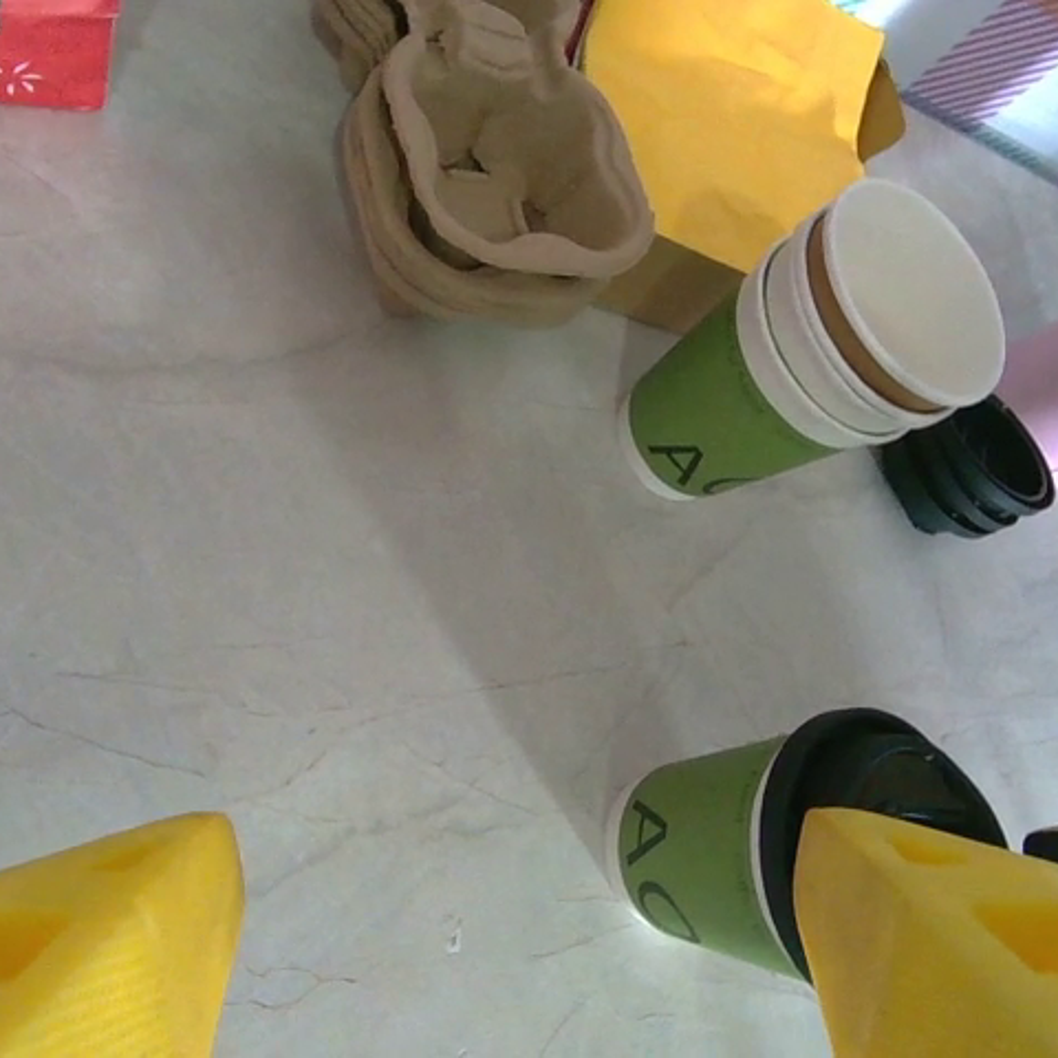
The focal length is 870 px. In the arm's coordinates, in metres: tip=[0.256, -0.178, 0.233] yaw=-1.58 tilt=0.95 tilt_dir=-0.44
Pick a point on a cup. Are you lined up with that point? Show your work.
Cup: pixel (706, 832)
Where the gripper would land if lowered vertically: (163, 866)
Gap right in the image ≈ 0.152 m
Gap up in the image ≈ 0.010 m
Image right, in the arm's axes = (cos(yaw), sin(yaw)) = (cos(-1.58), sin(-1.58)) = (-0.009, -1.000)
Image up, in the arm's axes = (-sin(yaw), cos(yaw)) = (1.000, -0.009)
Move = gap right × image right + gap up × image up = 0.152 × (-0.009, -1.000) + 0.010 × (1.000, -0.009) = (0.009, -0.152) m
Goal = tip + move = (0.256, -0.178) + (0.009, -0.152) = (0.265, -0.330) m
Distance to move = √(0.009² + (-0.152)²) = 0.152 m
Lined up (within 0.02 m)? 0.152 ≥ 0.02, so no
